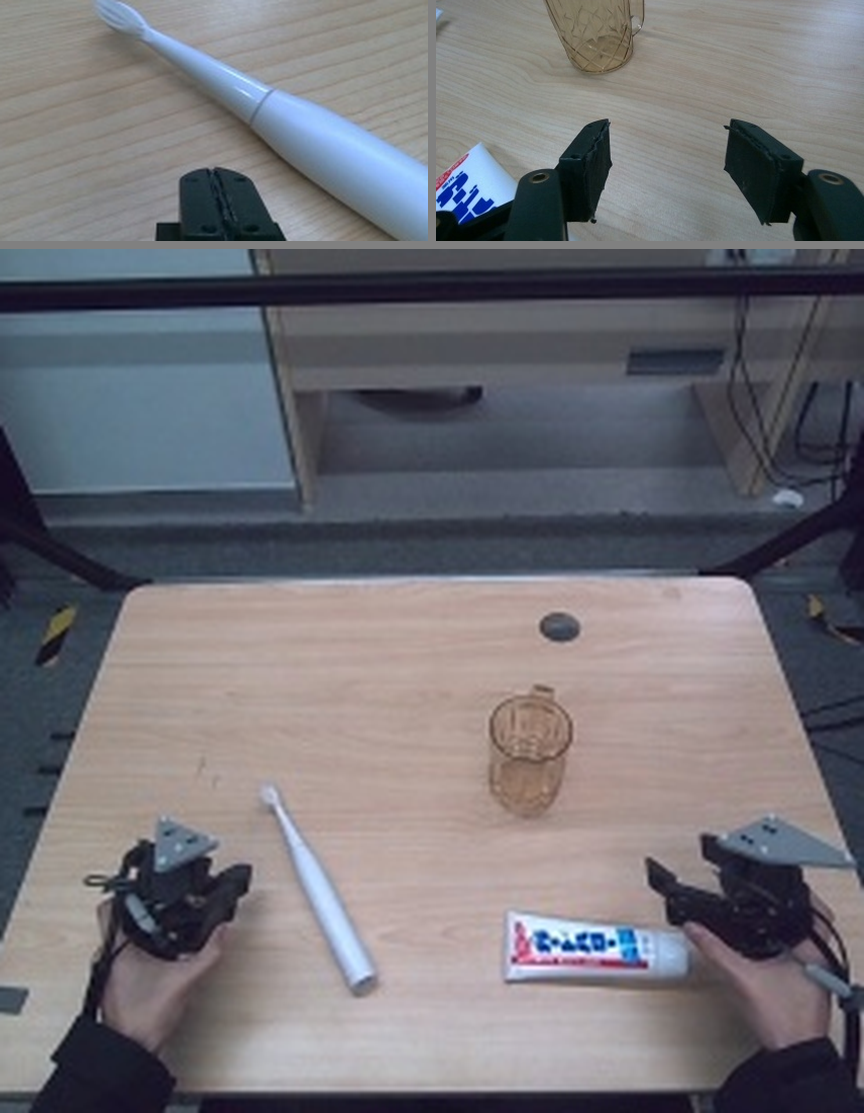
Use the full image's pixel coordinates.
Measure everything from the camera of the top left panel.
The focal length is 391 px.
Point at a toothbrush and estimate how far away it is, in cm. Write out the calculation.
Location: (331, 150)
Edge pixels: (313, 182), (353, 123)
Apparent size = sqrt((353 - 313)^2 + (182 - 123)^2) = 71 px
True size ≈ 2.5 cm
Depth = focal length * true size / apparent size = 391 * 2.5 / 71 = 13.8 cm
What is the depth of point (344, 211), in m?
0.14
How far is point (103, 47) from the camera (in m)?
0.17
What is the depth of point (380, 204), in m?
0.13
